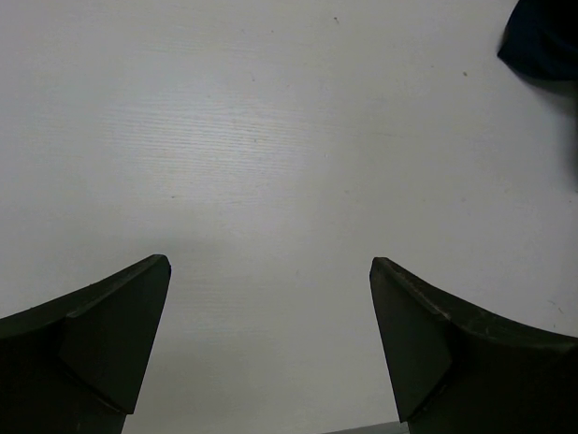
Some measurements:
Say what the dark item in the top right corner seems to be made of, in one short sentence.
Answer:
It seems to be made of dark fabric.
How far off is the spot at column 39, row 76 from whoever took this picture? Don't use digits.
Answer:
Thirty-seven centimetres.
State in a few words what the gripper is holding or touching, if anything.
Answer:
Nothing; the jaws are empty
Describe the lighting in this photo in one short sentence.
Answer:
The lighting is rather dim, with a soft, brighter patch on the pale surface.
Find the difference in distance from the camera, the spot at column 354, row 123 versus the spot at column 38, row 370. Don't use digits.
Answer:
Forty centimetres.
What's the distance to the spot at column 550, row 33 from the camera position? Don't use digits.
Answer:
Fifty-three centimetres.
